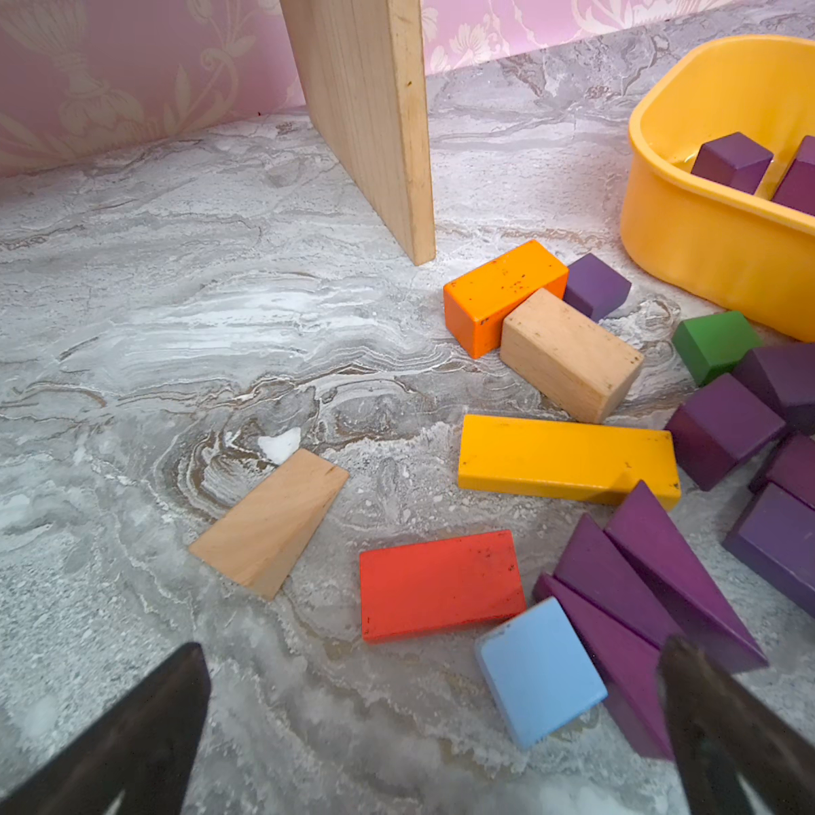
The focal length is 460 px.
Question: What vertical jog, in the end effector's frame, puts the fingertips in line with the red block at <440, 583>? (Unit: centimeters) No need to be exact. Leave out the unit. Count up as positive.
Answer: -5

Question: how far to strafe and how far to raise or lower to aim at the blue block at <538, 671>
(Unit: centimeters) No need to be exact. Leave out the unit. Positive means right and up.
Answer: +3, -5

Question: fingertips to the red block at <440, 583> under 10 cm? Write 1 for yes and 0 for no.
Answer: 1

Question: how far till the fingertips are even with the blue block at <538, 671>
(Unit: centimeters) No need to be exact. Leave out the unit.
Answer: 3

